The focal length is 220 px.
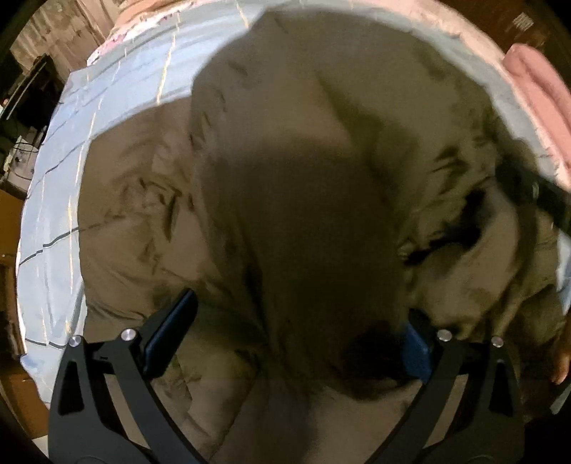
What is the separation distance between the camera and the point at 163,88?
240 mm

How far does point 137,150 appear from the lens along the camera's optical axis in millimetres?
143

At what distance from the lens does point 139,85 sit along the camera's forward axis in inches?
9.87

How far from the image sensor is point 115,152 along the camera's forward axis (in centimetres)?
14.2

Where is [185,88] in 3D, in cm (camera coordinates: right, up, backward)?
(-13.7, 19.3, -23.5)

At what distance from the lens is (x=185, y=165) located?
0.473 feet

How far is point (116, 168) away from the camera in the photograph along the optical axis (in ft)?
0.460

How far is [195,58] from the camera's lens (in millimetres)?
257

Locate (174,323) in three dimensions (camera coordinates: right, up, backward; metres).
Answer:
(-0.050, -0.043, -0.083)

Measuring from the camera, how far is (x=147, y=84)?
0.248 meters

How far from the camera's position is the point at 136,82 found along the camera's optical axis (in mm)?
255

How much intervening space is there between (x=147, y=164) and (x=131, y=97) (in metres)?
0.233

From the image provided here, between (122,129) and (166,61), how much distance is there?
24.3 cm

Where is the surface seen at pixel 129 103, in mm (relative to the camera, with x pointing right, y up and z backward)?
(-247, 198, -239)
